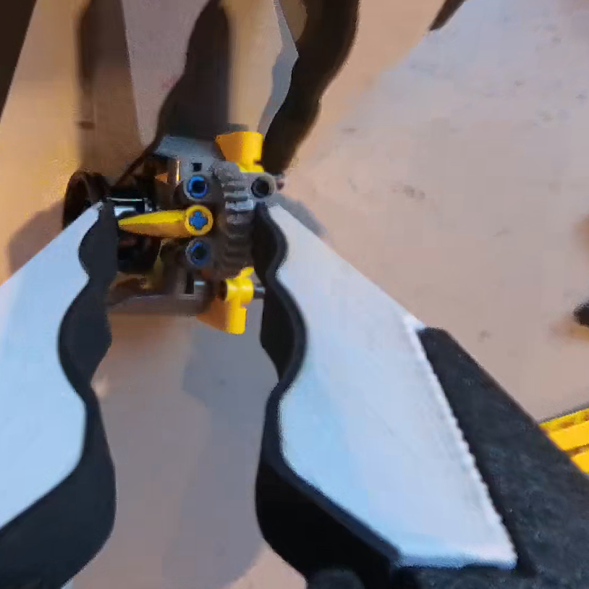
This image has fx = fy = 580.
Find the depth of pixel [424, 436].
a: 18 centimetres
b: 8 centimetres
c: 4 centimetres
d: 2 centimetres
b
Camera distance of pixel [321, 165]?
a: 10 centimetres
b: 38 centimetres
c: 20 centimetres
c
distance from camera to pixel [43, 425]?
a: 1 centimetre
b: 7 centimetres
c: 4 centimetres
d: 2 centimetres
b
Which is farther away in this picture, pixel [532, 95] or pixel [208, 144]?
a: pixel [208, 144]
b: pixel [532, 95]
b
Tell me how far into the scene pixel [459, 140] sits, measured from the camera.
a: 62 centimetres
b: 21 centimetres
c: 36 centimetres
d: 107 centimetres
b
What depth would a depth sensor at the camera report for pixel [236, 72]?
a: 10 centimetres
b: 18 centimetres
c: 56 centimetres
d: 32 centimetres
b
